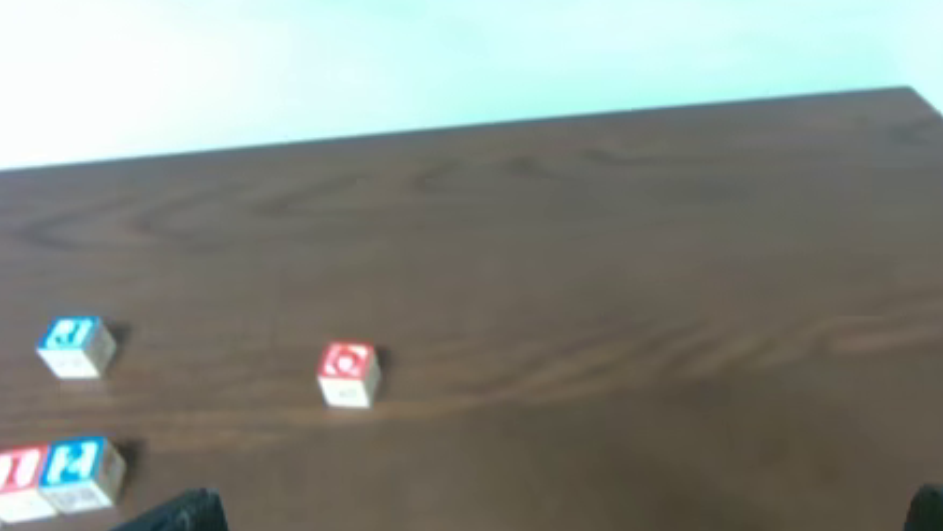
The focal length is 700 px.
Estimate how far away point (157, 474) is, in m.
0.43
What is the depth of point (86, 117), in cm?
64.8
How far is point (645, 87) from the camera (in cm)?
72.8
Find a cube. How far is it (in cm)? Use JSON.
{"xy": [74, 347], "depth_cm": 45.8}
